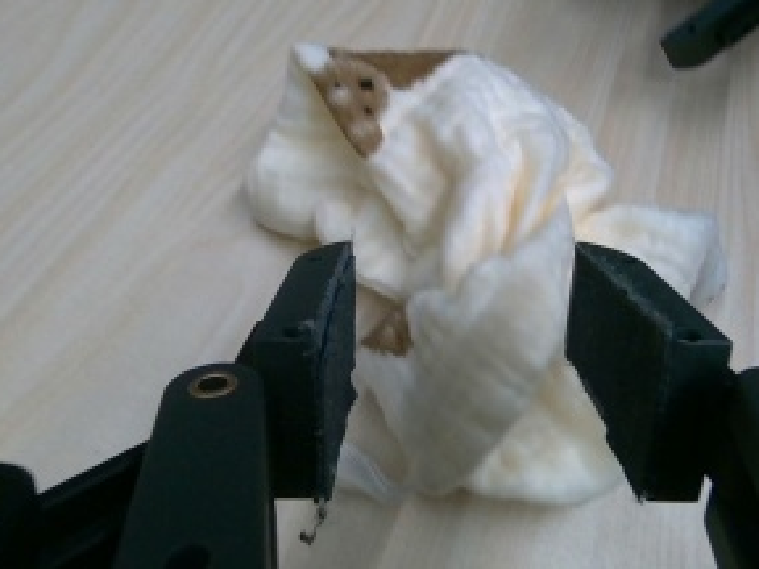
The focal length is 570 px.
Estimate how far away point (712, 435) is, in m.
0.073
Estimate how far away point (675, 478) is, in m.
0.076
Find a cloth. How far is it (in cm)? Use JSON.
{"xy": [475, 264], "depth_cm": 13.9}
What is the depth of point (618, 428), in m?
0.084
